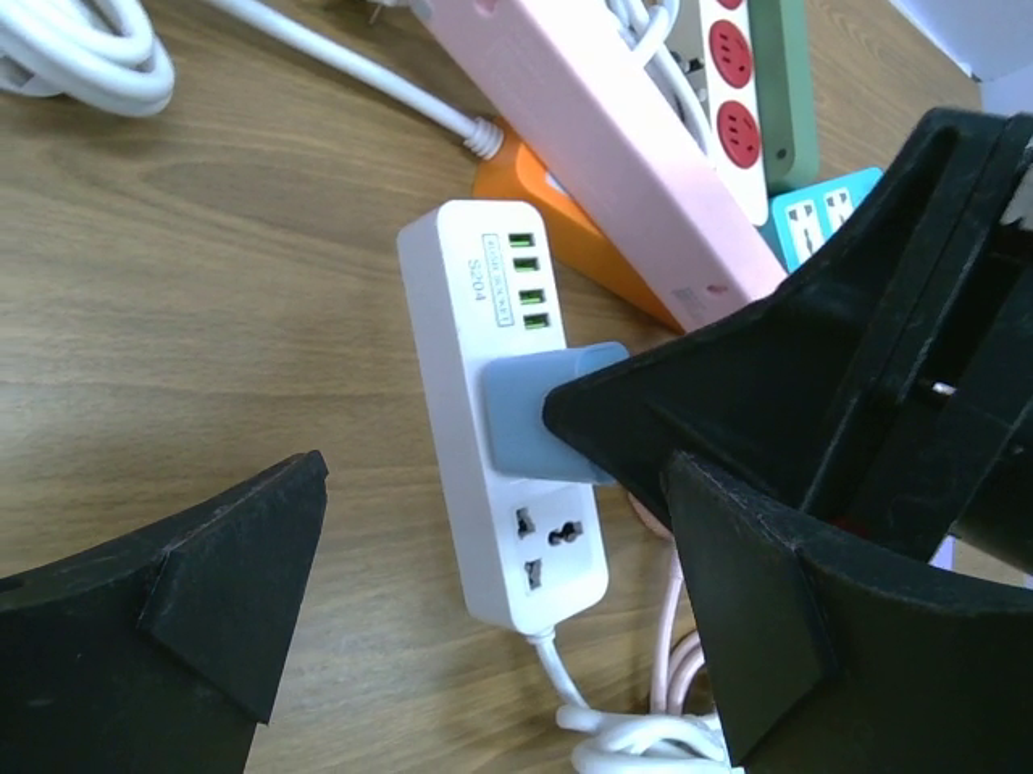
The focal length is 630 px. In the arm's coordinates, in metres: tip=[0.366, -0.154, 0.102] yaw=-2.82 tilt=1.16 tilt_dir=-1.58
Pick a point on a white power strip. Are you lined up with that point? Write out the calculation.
White power strip: pixel (475, 257)
Going straight down, the gripper lands at: (350, 477)
Gap right in the image ≈ 0.027 m
Gap up in the image ≈ 0.075 m
Image right, in the arm's axes = (cos(yaw), sin(yaw)) = (cos(-2.82), sin(-2.82)) = (-0.949, -0.316)
Image up, in the arm's axes = (-sin(yaw), cos(yaw)) = (0.316, -0.949)
Move = gap right * image right + gap up * image up = 0.027 * (-0.949, -0.316) + 0.075 * (0.316, -0.949) = (-0.002, -0.080) m
Target = tip + move = (0.366, -0.154) + (-0.002, -0.080) = (0.364, -0.234) m
Length of the move = sqrt((-0.002)^2 + (-0.080)^2) = 0.080 m
Lined up (within 0.02 m)? 0.080 >= 0.02, so no
